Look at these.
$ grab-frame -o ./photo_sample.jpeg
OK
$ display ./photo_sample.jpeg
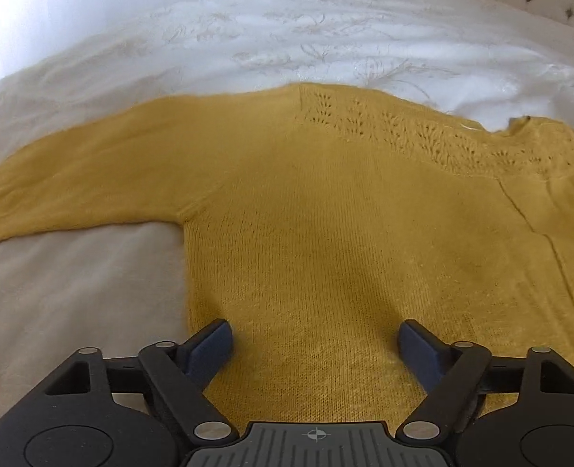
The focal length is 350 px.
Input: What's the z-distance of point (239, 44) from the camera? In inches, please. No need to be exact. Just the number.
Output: 16
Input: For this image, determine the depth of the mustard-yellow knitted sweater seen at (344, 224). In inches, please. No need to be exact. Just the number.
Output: 7
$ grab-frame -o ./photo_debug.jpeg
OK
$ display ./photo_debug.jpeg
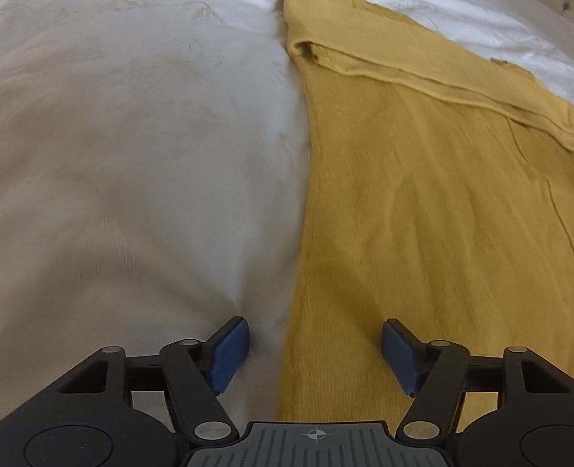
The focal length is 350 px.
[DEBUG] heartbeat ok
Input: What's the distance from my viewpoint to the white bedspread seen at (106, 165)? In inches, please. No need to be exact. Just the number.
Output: 7
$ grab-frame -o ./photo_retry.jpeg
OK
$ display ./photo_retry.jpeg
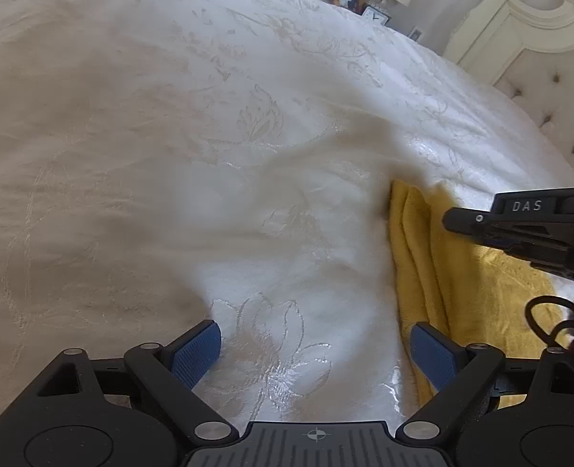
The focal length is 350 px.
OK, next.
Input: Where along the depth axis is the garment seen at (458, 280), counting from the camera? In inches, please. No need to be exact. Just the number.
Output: 9
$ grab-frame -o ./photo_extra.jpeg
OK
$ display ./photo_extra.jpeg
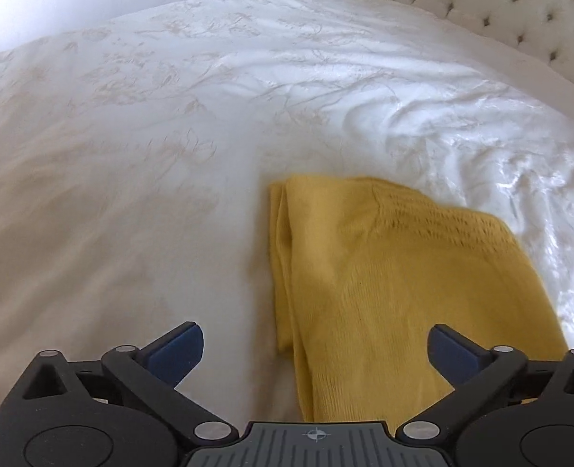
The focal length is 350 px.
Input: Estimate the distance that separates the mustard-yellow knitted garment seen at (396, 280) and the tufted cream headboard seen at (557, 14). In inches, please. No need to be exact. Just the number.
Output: 59
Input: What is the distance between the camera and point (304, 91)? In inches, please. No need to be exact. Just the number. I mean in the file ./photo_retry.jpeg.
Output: 13
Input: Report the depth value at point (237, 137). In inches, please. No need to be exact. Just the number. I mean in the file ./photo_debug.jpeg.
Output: 8
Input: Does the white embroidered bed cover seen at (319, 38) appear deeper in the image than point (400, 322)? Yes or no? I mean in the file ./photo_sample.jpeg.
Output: Yes.
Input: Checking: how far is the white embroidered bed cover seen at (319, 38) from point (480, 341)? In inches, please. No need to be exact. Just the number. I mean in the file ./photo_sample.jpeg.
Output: 17
